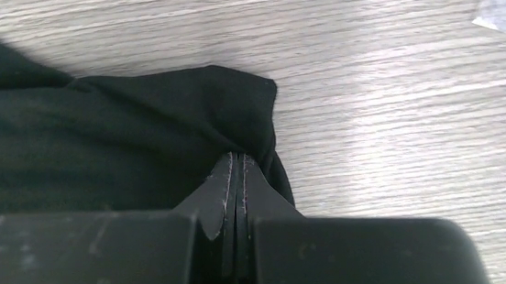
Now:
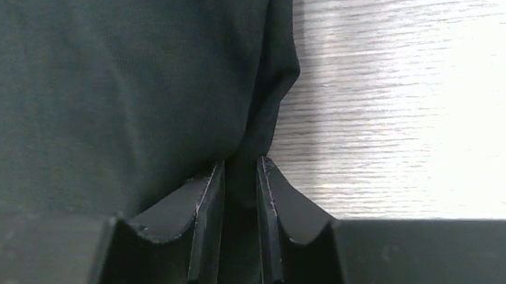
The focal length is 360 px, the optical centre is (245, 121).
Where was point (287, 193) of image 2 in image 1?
on the gripper
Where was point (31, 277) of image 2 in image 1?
on the gripper
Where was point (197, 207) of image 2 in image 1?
on the gripper
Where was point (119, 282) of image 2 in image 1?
on the gripper
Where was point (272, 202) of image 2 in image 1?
on the gripper
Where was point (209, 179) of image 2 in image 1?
on the gripper
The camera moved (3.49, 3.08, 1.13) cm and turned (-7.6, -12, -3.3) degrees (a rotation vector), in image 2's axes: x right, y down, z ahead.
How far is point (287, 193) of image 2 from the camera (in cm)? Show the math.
Same point in image 1: it moves with the camera, so can't triangulate
Depth ≈ 10.0 cm
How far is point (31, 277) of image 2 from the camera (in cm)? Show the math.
Same point in image 1: it moves with the camera, so can't triangulate
Depth ≈ 3.1 cm
